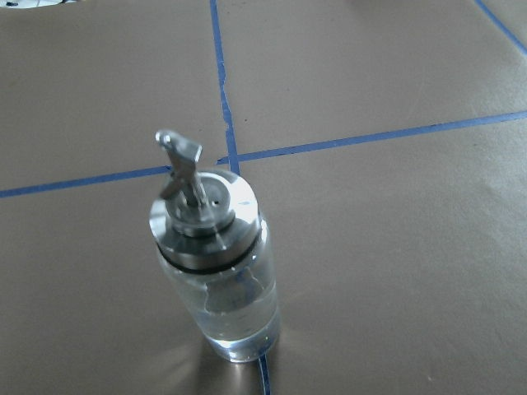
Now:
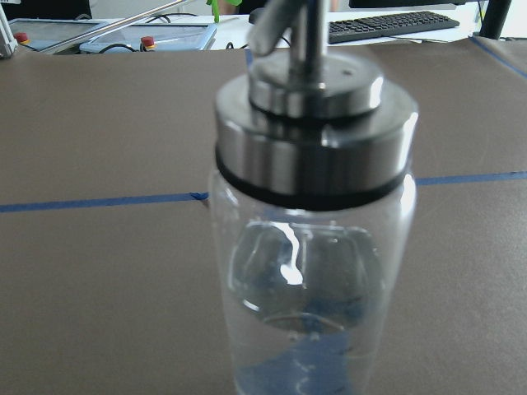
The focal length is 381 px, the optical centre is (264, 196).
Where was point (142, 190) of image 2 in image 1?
[126, 165]
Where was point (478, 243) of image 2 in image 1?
[386, 196]
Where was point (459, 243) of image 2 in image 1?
[373, 197]
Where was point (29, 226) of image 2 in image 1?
[44, 205]
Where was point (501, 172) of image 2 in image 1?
[423, 125]
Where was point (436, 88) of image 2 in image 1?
[389, 26]
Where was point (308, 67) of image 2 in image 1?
[193, 203]
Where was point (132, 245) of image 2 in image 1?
[126, 217]
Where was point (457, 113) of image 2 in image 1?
[401, 59]
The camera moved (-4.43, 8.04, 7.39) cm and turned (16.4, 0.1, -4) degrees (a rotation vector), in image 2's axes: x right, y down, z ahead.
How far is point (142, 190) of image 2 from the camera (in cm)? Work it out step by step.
Same point in image 1: (126, 165)
Lens distortion: small
Without the rotation = (126, 165) rotated by (-16.4, -0.1, 4) degrees = (122, 265)
Disparity in y = 265 - 190 = 75 px
Pixels from centre = 265 - 196 = 69 px
Depth = (focal length × move down - pixels from centre × move ahead) / disparity = (381 × 8.04 - 69 × 7.39) / 75 = (3063.24 - 509.91) / 75 = 2553.33 / 75 = 34.0 cm
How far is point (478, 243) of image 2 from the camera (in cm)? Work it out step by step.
Same point in image 1: (386, 196)
Lens distortion: small
Without the rotation = (386, 196) rotated by (-16.4, -0.1, 4) degrees = (387, 317)
Disparity in x = 387 - 478 = -91 px
Pixels from centre = 387 - 264 = 123 px
Depth = (focal length × move right - pixels from centre × move ahead) / disparity = (381 × (-4.43) - 123 × 7.39) / (-91) = (-1687.83 - 908.97) / (-91) = -2596.8 / (-91) = 28.5 cm
